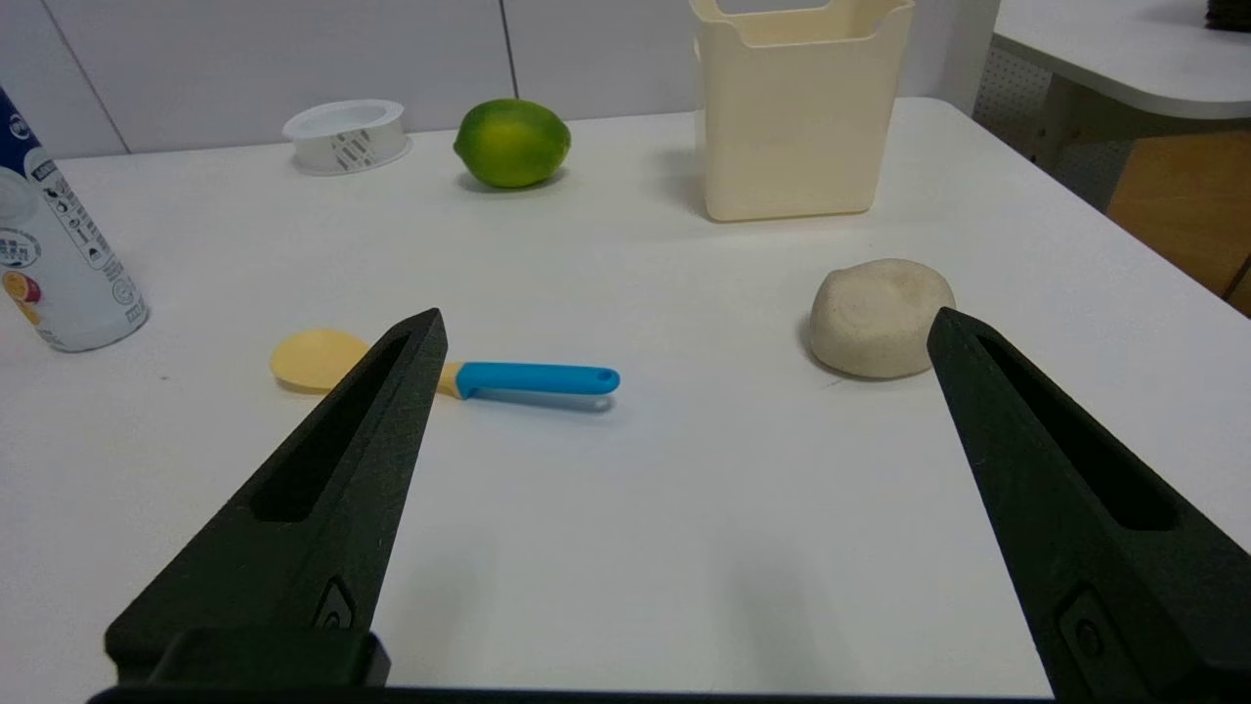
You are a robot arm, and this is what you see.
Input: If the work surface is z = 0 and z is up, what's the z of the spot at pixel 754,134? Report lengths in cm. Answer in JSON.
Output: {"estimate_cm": 5.5}
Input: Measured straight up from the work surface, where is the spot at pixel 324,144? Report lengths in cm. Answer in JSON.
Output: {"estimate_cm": 2.4}
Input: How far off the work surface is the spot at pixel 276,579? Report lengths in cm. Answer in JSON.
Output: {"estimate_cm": 14.0}
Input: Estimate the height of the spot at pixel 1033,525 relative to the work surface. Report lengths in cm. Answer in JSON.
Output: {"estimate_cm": 12.1}
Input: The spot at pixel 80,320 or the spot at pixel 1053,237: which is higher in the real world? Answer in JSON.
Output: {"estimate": "spot at pixel 80,320"}
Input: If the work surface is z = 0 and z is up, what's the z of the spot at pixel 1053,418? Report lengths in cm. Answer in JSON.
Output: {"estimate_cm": 12.7}
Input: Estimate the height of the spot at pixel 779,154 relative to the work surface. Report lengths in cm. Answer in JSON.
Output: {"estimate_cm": 4.2}
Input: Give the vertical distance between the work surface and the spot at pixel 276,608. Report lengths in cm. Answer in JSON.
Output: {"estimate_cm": 14.0}
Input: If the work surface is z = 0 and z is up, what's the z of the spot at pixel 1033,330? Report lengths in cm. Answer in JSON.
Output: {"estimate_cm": 0.0}
